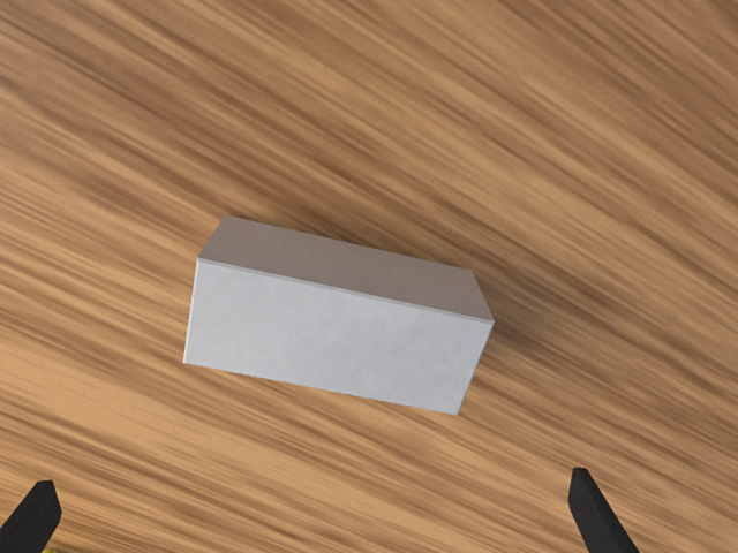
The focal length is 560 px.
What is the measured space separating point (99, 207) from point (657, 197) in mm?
185

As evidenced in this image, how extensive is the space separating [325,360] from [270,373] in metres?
0.017

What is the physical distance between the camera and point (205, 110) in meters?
0.173

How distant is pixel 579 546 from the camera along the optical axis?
0.846 ft

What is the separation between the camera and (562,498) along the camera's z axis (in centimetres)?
24.5

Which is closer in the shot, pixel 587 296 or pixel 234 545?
pixel 587 296

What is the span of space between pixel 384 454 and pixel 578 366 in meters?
0.085

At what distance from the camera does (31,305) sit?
7.85 inches

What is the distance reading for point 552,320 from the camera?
0.679 feet

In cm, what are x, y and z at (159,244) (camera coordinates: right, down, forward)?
(-7.1, -1.1, 19.1)

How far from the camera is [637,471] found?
239 millimetres

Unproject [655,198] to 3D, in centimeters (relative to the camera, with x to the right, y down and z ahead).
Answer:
(9.6, -2.6, 18.8)

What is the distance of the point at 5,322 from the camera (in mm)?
202

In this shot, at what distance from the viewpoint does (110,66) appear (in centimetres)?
16.7

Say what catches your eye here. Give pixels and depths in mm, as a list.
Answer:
- box (336, 316): 161 mm

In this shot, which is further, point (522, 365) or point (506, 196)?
point (522, 365)

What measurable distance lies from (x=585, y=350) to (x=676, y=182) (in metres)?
0.068

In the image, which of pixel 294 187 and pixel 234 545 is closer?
pixel 294 187
